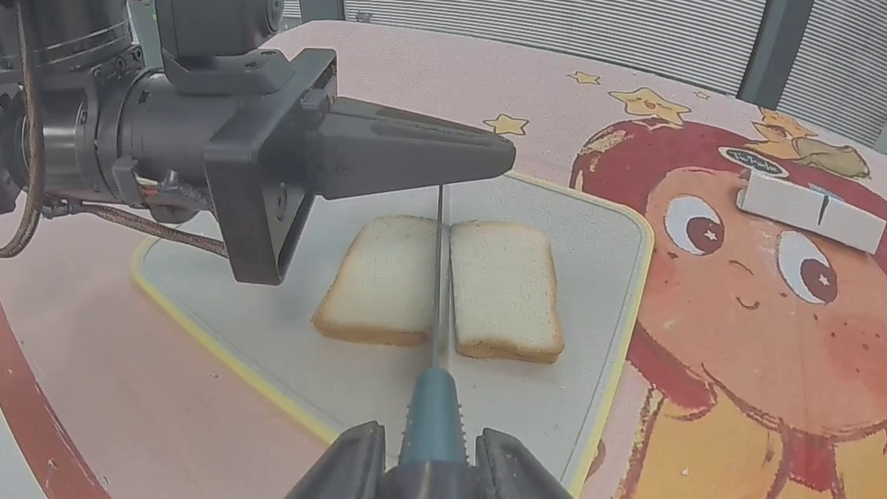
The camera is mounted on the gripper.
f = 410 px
Q1. Set the gripper width for the bread near (505, 267): how wide is it?
A1. Approximately 4.8 cm.

Q2. the depth at the cutting board near (258, 330)?
A2. Approximately 17.5 cm.

Q3. Estimate how far from the lens the bread near (505, 267) is.
A3. Approximately 19.3 cm.

